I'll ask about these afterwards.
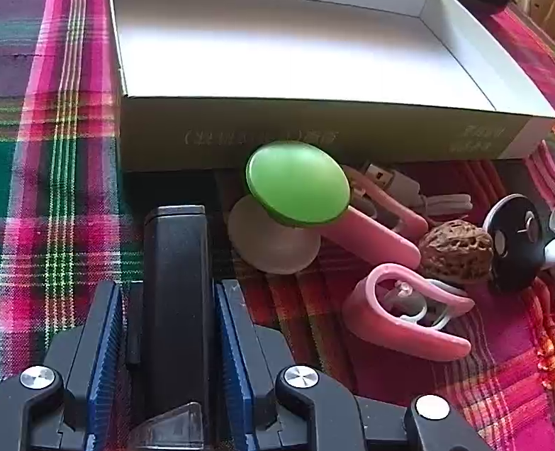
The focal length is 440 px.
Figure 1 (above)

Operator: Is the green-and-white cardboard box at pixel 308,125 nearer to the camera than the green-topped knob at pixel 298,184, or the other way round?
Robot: The green-topped knob.
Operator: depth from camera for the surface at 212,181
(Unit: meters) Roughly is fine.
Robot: 0.16 m.
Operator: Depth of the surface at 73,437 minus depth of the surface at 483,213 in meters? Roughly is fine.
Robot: -0.14 m.
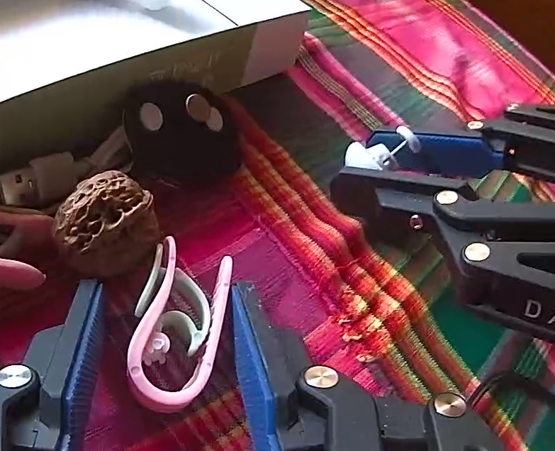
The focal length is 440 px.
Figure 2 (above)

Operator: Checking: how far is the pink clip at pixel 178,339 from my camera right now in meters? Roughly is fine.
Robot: 0.12 m.
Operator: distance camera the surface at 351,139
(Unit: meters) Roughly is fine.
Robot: 0.20 m.
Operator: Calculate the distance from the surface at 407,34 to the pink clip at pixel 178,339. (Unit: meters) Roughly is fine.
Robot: 0.26 m.
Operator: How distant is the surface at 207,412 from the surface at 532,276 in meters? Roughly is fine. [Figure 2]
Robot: 0.09 m.
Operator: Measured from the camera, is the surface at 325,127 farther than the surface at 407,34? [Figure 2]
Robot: No.
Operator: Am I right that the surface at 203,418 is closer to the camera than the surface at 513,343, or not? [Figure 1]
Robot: Yes.
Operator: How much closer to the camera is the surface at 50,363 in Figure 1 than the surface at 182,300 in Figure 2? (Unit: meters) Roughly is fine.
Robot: 0.05 m.
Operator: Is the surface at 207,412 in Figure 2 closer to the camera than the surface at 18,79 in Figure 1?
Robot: Yes.
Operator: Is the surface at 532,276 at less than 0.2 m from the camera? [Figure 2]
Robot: Yes.
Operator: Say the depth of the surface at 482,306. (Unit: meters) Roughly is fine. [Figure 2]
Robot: 0.11 m.
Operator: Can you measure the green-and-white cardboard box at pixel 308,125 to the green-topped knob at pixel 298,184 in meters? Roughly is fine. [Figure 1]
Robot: 0.03 m.
